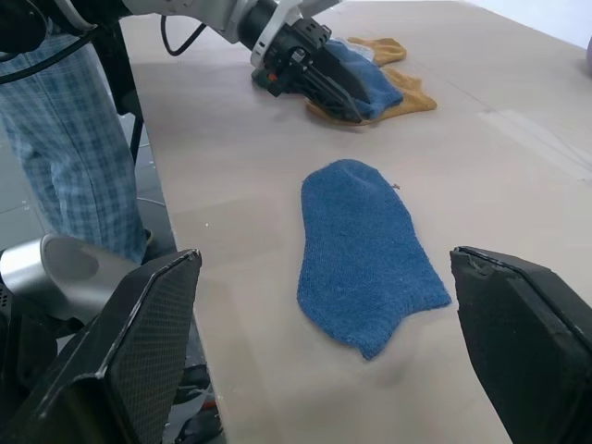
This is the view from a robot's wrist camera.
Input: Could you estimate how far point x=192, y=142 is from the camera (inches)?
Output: It's about 12.8in away.
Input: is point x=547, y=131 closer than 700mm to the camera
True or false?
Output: True
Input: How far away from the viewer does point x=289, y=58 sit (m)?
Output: Roughly 0.330m.
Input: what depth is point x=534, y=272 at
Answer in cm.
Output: 7.4cm, roughly.
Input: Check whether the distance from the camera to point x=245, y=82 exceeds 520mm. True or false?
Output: False
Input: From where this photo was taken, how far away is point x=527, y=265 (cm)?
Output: I'd say 7.8cm.
